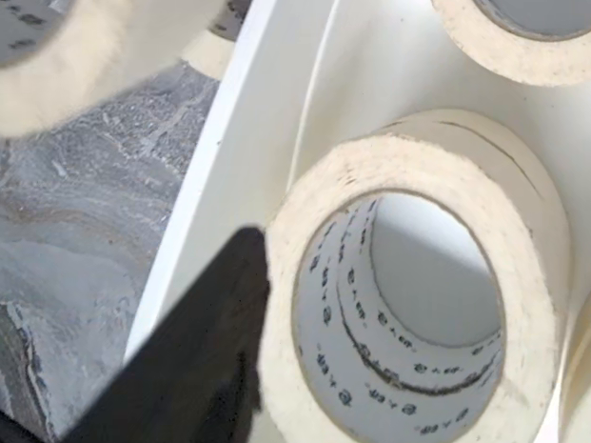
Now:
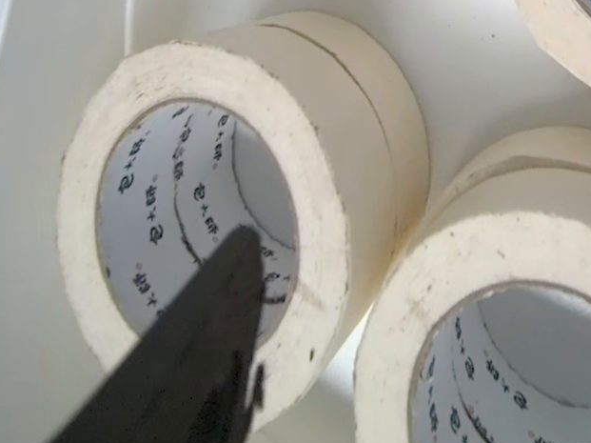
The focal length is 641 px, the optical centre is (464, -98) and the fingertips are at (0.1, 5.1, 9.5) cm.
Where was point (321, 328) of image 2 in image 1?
[523, 423]
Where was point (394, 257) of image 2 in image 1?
[576, 360]
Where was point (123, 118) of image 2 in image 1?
[331, 201]
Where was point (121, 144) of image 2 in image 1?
[324, 226]
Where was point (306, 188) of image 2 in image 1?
[516, 286]
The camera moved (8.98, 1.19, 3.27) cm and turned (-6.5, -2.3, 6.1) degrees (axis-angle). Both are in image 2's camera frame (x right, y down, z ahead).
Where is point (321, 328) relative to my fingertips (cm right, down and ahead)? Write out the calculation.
Same point in image 1: (523, 423)
Lens distortion: small
Corrected for the turn = (523, 423) rotated by (6.5, 2.3, -6.1) degrees = (591, 305)
Shift in x = 591 - 321 = 270 px
Pixels from centre = 591 - 464 = 127 px
Depth = (focal length * move right - pixels from centre * move ahead) / shift = (641 * 8.98 - 127 * 3.27) / 270 = (5756.18 - 415.29) / 270 = 5340.89 / 270 = 19.8 cm
Right of the camera ≈ -4.4 cm
Down from the camera ≈ 12.3 cm
Offset = (right, down, depth) - fingertips = (-4.4, 12.3, 19.8) - (0.1, 5.1, 9.5) = (-4.5, 7.2, 10.3) cm
Would closing now pinch that exact spot? no
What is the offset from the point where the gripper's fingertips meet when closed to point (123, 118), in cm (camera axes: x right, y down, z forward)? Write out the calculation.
Same point in image 1: (331, 201)
Lens distortion: small
Corrected for the turn = (331, 201) rotated by (6.5, 2.3, -6.1) degrees = (390, 125)
Shift in x = 390 - 123 = 267 px
Pixels from centre = 390 - 464 = -74 px
Depth = (focal length * move right - pixels from centre * move ahead) / shift = (641 * 8.98 - (-74) * 3.27) / 267 = (5756.18 - (-241.98)) / 267 = 5998.16 / 267 = 22.5 cm
Right of the camera ≈ -12.0 cm
Down from the camera ≈ 7.1 cm
Offset = (right, down, depth) - fingertips = (-12.0, 7.1, 22.5) - (0.1, 5.1, 9.5) = (-12.1, 2.0, 13.0) cm
Would closing now pinch that exact spot? no
